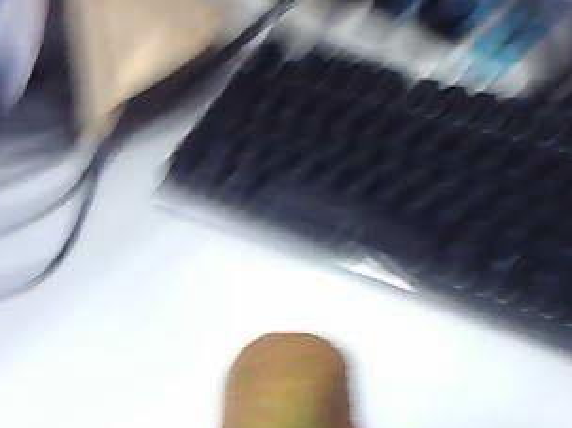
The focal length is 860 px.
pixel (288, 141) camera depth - 0.514 meters
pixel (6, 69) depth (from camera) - 0.582 meters
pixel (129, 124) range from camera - 0.590 meters
